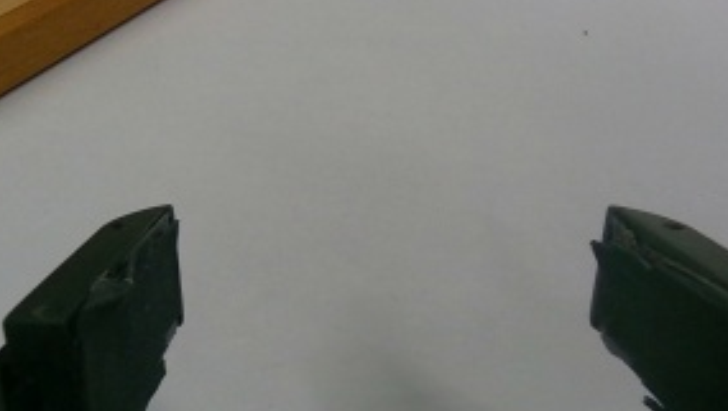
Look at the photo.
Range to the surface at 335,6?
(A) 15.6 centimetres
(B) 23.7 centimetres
B
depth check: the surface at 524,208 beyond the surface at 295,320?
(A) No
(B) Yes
B
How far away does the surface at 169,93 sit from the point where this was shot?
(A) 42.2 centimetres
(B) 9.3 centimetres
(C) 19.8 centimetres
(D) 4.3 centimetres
C
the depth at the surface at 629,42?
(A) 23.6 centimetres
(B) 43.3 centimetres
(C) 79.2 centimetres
A
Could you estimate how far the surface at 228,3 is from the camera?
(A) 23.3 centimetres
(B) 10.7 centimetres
A
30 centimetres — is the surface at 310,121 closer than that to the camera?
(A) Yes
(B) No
A
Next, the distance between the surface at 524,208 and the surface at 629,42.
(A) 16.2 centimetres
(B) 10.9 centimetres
B
